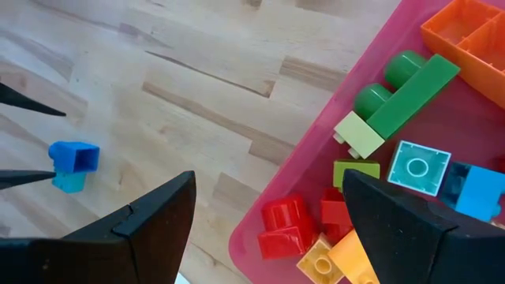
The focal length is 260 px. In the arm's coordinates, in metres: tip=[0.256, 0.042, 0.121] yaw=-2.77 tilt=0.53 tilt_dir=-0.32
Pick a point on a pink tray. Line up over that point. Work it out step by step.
Pink tray: pixel (458, 125)
Spot straight below the gripper: (324, 158)
Error right in the image ≈ 0.098 m
Error up in the image ≈ 0.028 m
Image right, in the arm's axes = (cos(yaw), sin(yaw)) = (cos(-2.77), sin(-2.77)) = (-0.932, -0.363)
Image up, in the arm's axes = (-sin(yaw), cos(yaw)) = (0.363, -0.932)
Move = error right · image right + error up · image up = 0.098 · (-0.932, -0.363) + 0.028 · (0.363, -0.932) = (-0.081, -0.062) m
Target = tip + move = (0.256, 0.042) + (-0.081, -0.062) = (0.175, -0.020) m
Length of the move = √((-0.081)² + (-0.062)²) = 0.102 m
Already lined up (within 0.02 m)? 0.102 ≥ 0.02, so no
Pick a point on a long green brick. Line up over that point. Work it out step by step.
Long green brick: pixel (439, 71)
Spot straight below the gripper: (324, 158)
Error right in the image ≈ 0.078 m
Error up in the image ≈ 0.064 m
Image right, in the arm's axes = (cos(yaw), sin(yaw)) = (cos(-2.77), sin(-2.77)) = (-0.932, -0.363)
Image up, in the arm's axes = (-sin(yaw), cos(yaw)) = (0.363, -0.932)
Move = error right · image right + error up · image up = 0.078 · (-0.932, -0.363) + 0.064 · (0.363, -0.932) = (-0.049, -0.088) m
Target = tip + move = (0.256, 0.042) + (-0.049, -0.088) = (0.207, -0.046) m
Length of the move = √((-0.049)² + (-0.088)²) = 0.101 m
Already lined up (within 0.02 m)? 0.101 ≥ 0.02, so no
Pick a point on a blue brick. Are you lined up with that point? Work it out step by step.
Blue brick: pixel (74, 155)
Spot straight below the gripper: (324, 158)
Error right in the image ≈ -0.285 m
Error up in the image ≈ -0.005 m
Image right, in the arm's axes = (cos(yaw), sin(yaw)) = (cos(-2.77), sin(-2.77)) = (-0.932, -0.363)
Image up, in the arm's axes = (-sin(yaw), cos(yaw)) = (0.363, -0.932)
Move = error right · image right + error up · image up = -0.285 · (-0.932, -0.363) + (-0.005) · (0.363, -0.932) = (0.264, 0.108) m
Target = tip + move = (0.256, 0.042) + (0.264, 0.108) = (0.520, 0.150) m
Length of the move = √(0.264² + 0.108²) = 0.285 m
Lined up (within 0.02 m)? 0.285 ≥ 0.02, so no
